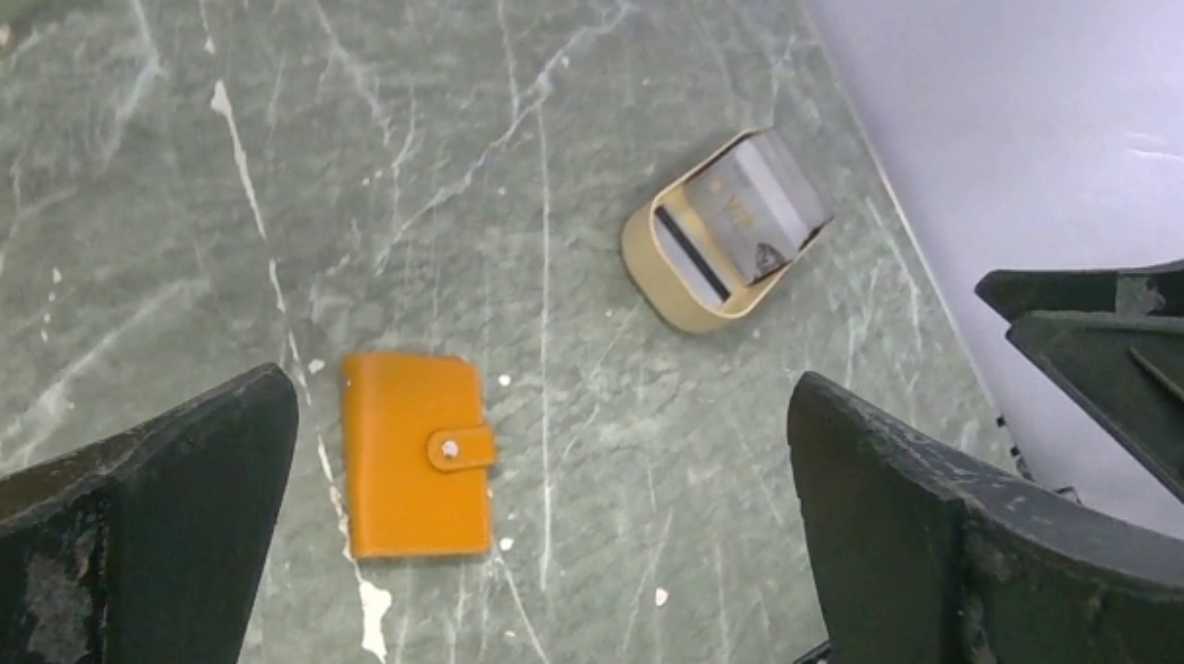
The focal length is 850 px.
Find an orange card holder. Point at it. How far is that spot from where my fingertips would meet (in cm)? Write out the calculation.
Where the fingertips would meet: at (539, 381), depth ≈ 14.9 cm
Orange card holder: at (413, 395), depth ≈ 45.3 cm
Forward = object depth - fingertip depth = 45.3 - 14.9 = 30.4 cm
Right of the fingertips ≈ -8.0 cm
Down from the fingertips ≈ 4.3 cm
Distance = √(forward² + right² + down²) = √(30.4² + (-8.0)² + 4.3²) = 31.7 cm
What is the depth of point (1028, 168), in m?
0.77
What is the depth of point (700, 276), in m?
0.62
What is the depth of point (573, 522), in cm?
49.4
